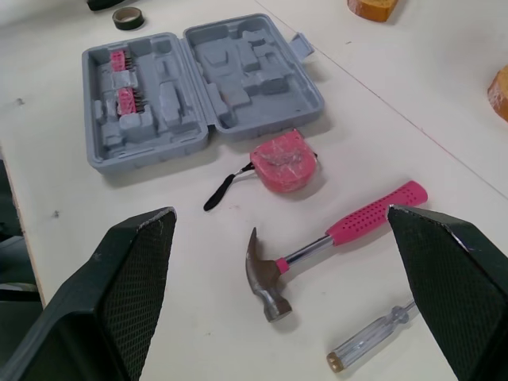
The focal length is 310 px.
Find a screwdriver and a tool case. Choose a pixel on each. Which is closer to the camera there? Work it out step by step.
Screwdriver: at (348, 353), depth ≈ 22.2 cm
Tool case: at (232, 78), depth ≈ 37.9 cm
Depths: 22.2 < 37.9
Answer: screwdriver
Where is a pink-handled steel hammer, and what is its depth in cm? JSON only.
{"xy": [263, 273], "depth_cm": 24.8}
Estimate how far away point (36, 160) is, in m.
0.314
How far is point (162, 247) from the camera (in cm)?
8.8
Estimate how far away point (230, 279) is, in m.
0.255
